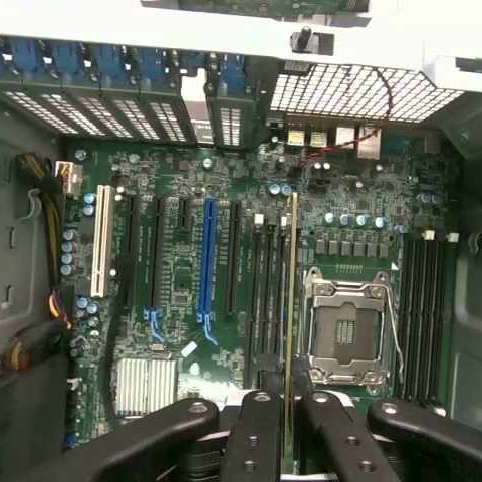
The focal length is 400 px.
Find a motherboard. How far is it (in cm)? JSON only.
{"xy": [178, 233], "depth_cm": 32.0}
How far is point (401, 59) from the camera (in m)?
0.174
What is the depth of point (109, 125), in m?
0.275
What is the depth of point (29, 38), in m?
0.170
